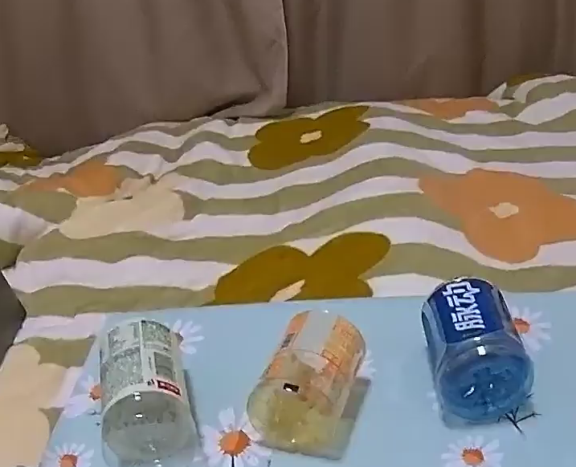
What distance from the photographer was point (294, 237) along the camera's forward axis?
3.118 feet

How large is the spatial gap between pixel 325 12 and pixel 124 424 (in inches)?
52.10

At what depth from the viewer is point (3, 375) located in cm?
77.8

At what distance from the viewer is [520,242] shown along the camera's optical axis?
0.87 metres

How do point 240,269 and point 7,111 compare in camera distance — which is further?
point 7,111

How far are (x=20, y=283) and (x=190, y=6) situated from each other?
2.555ft

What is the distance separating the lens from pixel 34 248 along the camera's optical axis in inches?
40.52

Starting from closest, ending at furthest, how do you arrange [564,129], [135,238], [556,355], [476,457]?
[476,457]
[556,355]
[135,238]
[564,129]

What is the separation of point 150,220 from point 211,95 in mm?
538

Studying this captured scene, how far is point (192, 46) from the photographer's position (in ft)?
4.69

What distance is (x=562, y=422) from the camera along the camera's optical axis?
36.0 centimetres

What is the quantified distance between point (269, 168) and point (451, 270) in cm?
52.2

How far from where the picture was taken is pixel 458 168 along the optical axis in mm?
1059

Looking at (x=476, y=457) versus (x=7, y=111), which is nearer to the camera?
(x=476, y=457)

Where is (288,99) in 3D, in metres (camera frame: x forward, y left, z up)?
(1.498, 0.003, 0.341)

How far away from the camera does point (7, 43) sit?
147.8 cm

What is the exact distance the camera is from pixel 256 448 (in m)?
0.38

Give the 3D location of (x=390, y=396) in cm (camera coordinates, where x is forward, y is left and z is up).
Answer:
(40.4, -7.1, -11.4)

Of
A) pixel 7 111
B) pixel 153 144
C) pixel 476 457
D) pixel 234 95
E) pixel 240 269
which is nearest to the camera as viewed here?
pixel 476 457

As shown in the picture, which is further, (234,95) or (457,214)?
(234,95)

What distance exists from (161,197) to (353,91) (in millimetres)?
675

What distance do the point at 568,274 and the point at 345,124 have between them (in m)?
0.61

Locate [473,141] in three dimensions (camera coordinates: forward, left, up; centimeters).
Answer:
(119.1, -37.2, 20.1)
